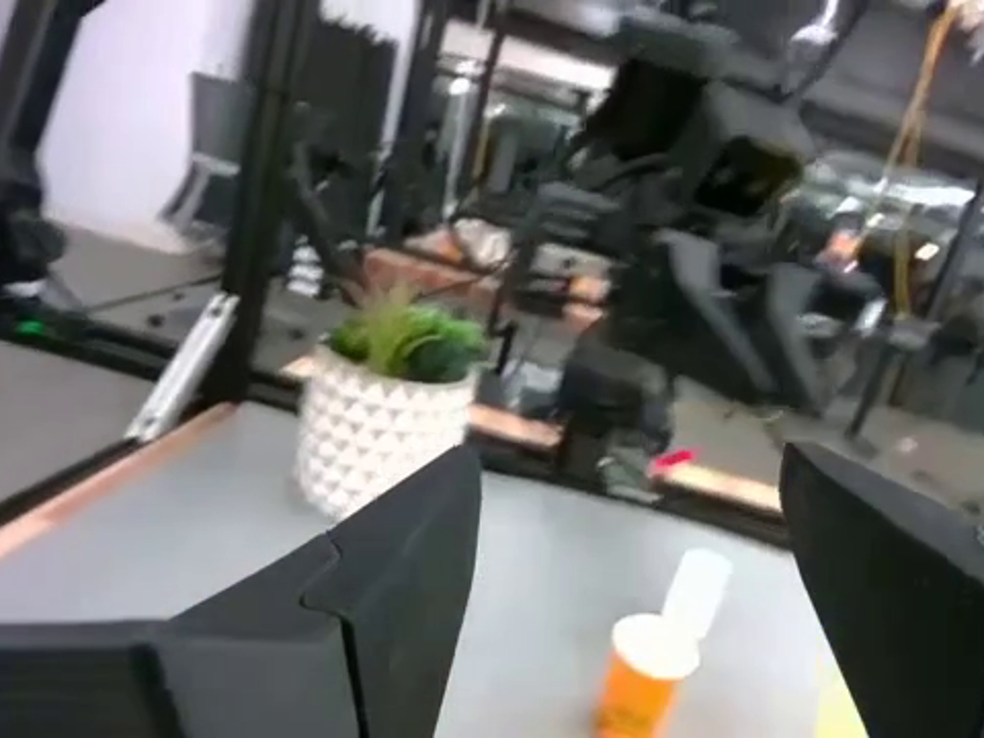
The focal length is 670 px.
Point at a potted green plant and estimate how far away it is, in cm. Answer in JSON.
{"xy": [392, 380], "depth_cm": 48.4}
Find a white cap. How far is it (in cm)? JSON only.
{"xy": [698, 587], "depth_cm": 49.0}
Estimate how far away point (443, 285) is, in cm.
159.1
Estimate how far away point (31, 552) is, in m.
0.39
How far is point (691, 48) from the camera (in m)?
0.30
